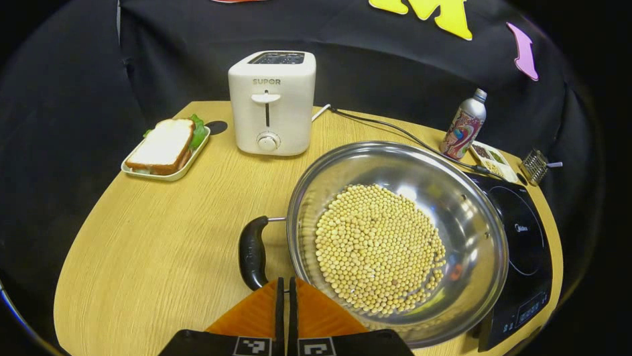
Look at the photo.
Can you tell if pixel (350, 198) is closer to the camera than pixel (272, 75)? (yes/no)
no

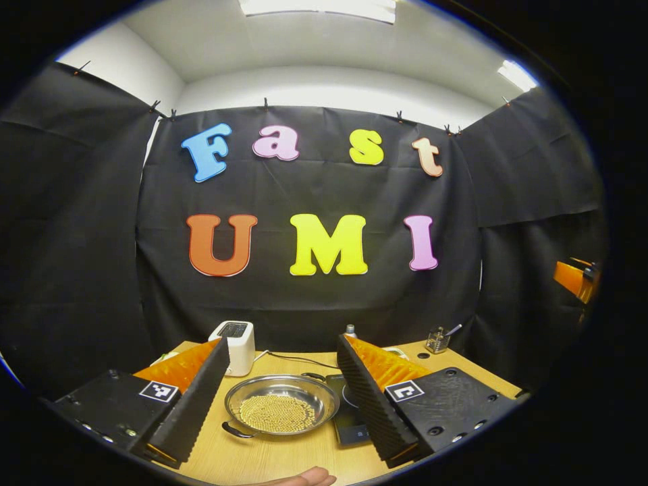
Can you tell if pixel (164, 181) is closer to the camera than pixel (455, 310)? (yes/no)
yes

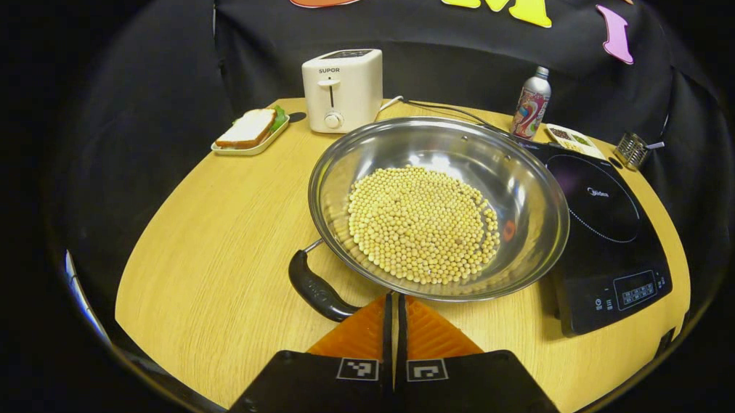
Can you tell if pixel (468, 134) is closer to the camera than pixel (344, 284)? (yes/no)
no

